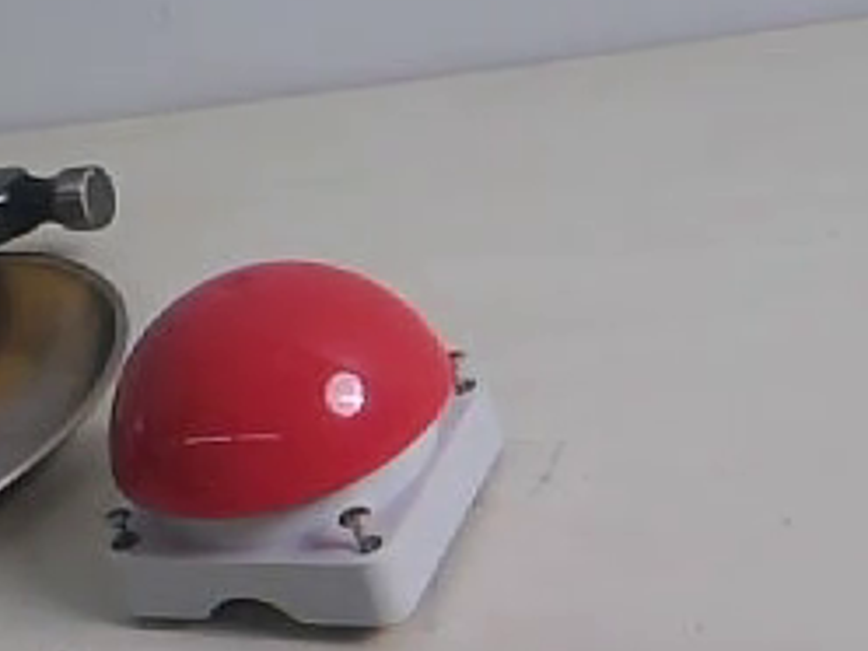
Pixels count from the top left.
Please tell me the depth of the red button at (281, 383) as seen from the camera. 41.8 centimeters
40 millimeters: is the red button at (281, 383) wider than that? Yes
